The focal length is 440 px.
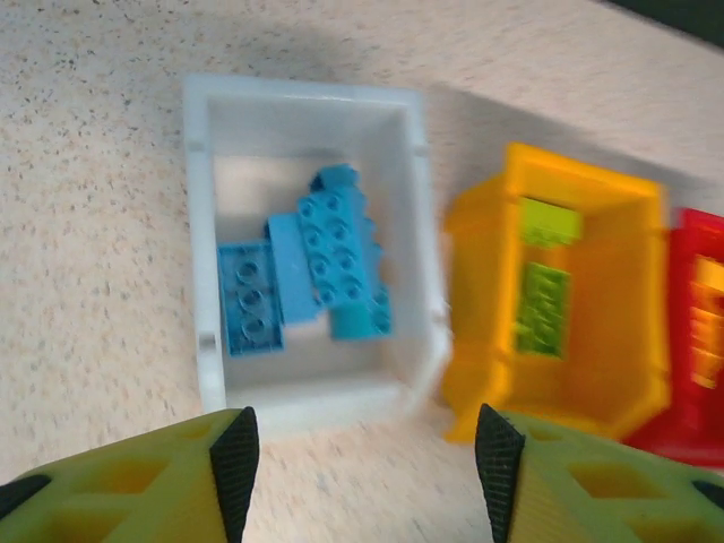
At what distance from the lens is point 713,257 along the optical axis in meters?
0.34

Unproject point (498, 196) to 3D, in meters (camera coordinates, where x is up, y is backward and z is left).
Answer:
(0.043, -0.255, -0.079)

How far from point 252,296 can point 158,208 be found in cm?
8.0

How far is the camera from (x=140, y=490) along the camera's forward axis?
0.228 feet

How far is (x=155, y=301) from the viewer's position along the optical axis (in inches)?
10.05

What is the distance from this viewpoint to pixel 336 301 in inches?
9.70

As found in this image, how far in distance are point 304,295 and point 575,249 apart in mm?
215

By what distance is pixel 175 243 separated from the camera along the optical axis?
26.3cm

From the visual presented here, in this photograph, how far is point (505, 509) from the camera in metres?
0.08

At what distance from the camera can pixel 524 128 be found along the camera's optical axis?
0.35 meters

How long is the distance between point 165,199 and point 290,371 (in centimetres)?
12.9

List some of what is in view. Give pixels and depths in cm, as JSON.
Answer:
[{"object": "yellow-orange bin", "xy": [634, 306], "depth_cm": 27.9}, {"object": "white bin", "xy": [421, 226], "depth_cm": 22.8}]

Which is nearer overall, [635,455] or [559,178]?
[635,455]

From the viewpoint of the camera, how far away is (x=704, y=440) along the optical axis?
1.048 feet

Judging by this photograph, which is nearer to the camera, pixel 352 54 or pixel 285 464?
pixel 285 464

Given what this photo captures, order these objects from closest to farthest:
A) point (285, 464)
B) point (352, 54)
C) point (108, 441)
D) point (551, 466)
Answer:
point (551, 466)
point (108, 441)
point (285, 464)
point (352, 54)

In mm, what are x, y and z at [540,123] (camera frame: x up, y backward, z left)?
(121, -361, -147)

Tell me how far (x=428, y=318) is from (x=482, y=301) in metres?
0.04
